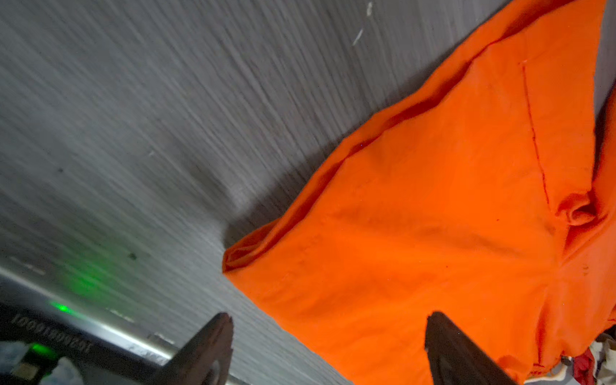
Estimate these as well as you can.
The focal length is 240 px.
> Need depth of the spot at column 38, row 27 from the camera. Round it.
8 cm
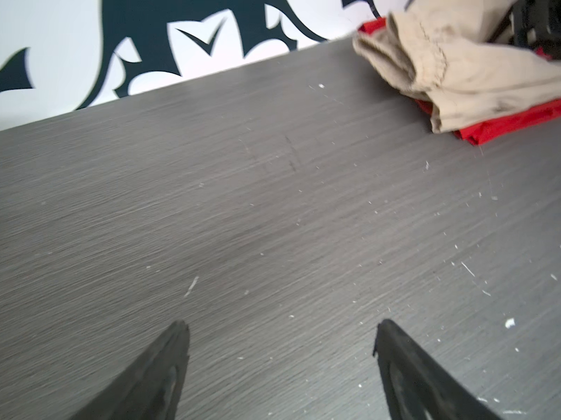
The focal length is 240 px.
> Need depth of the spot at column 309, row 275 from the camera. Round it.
27 cm
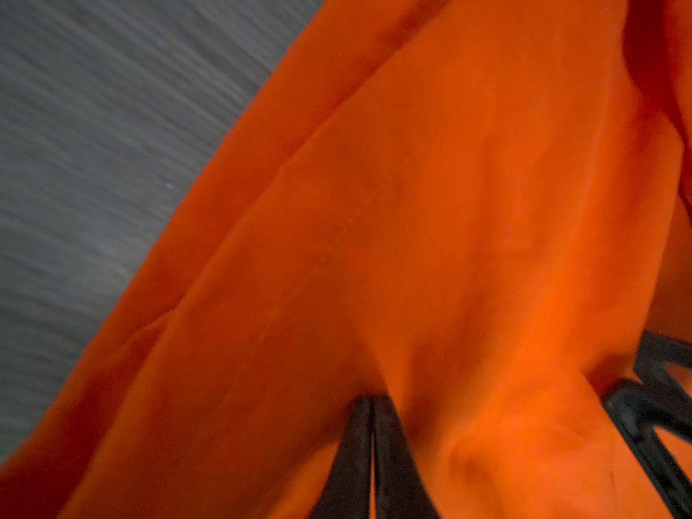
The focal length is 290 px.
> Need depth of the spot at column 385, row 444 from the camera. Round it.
7 cm
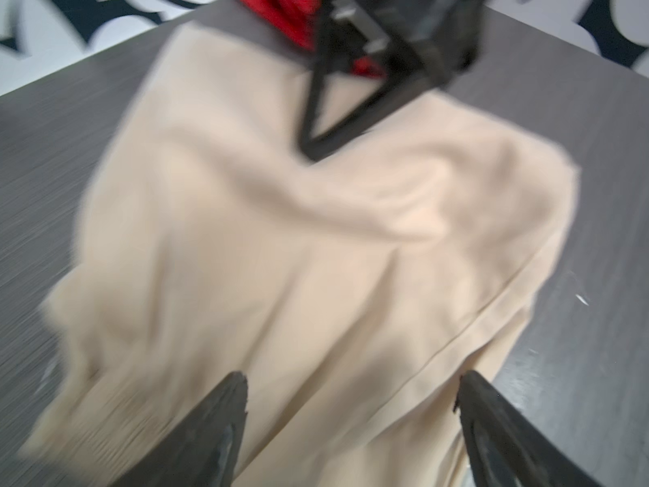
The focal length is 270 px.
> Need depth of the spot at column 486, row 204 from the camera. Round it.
16 cm
